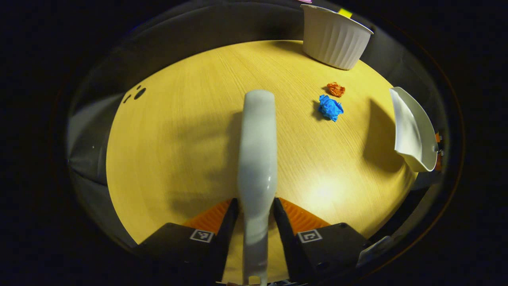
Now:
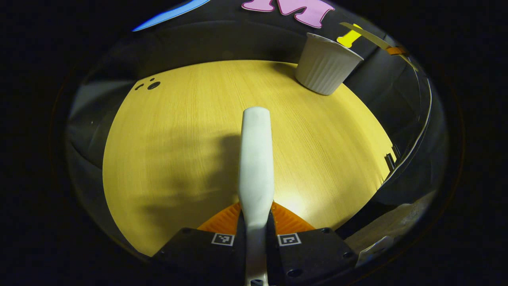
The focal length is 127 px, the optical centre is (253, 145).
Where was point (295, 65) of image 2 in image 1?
[300, 41]
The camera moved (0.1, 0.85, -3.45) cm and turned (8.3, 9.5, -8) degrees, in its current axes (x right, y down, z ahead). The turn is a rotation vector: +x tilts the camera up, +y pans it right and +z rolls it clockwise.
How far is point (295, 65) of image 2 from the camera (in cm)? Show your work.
In image 1: (300, 41)
Lens distortion: too large to triangulate
Depth by eye: about 46.6 cm
